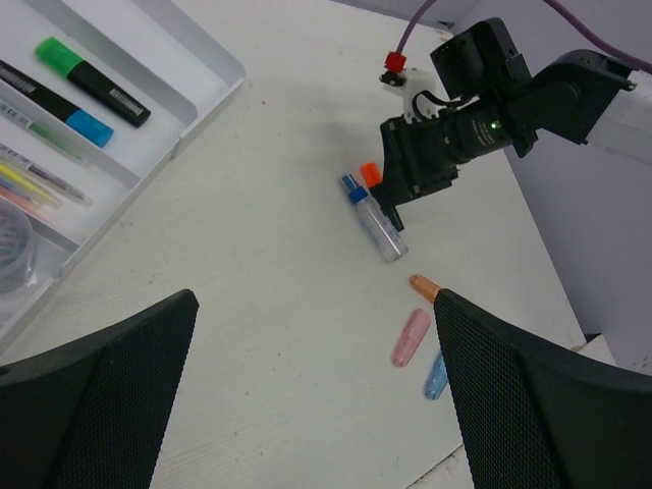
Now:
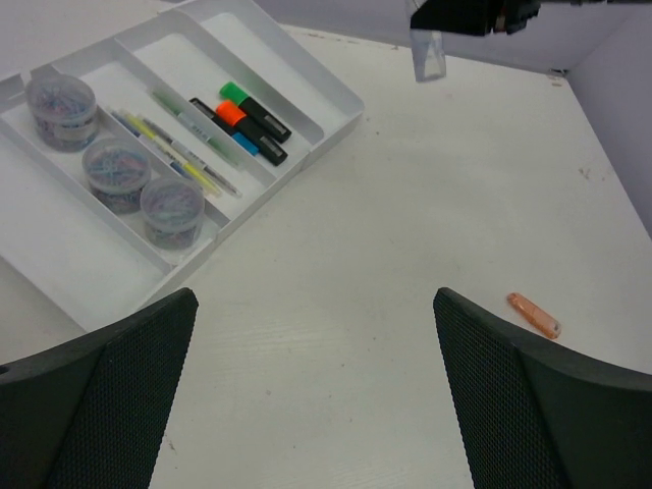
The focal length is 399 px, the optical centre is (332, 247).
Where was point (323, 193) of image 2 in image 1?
[203, 185]
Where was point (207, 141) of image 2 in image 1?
[28, 126]
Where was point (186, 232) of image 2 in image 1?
[12, 275]
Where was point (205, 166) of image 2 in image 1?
[30, 165]
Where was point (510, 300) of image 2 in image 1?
[412, 281]
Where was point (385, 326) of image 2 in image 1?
[290, 337]
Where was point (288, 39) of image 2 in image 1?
out of view
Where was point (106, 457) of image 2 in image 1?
on the gripper
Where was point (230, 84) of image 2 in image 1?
[52, 41]
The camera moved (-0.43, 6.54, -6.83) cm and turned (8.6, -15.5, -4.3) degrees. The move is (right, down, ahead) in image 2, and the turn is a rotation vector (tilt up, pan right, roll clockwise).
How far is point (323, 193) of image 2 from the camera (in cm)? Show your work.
Match in image 1: (203, 185)
Lens distortion: small
With the camera's turn undone = (203, 185) rotated by (-8.6, 15.5, 4.3) degrees = (319, 242)
Shift in y = 242 - 193 = 49 px
Pixels from centre = 242 - 247 = -5 px
Depth = (focal length * move down - pixels from centre * move ahead) / shift = (399 * 6.54 - (-5) * (-6.83)) / 49 = (2609.46 - 34.15) / 49 = 2575.31 / 49 = 52.6 cm
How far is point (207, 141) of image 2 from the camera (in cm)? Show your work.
Match in image 1: (28, 126)
Lens distortion: small
With the camera's turn undone = (28, 126) rotated by (-8.6, 15.5, 4.3) degrees = (185, 186)
Shift in y = 186 - 141 = 45 px
Pixels from centre = 186 - 247 = -61 px
Depth = (focal length * move down - pixels from centre * move ahead) / shift = (399 * 6.54 - (-61) * (-6.83)) / 45 = (2609.46 - 416.63) / 45 = 2192.83 / 45 = 48.7 cm
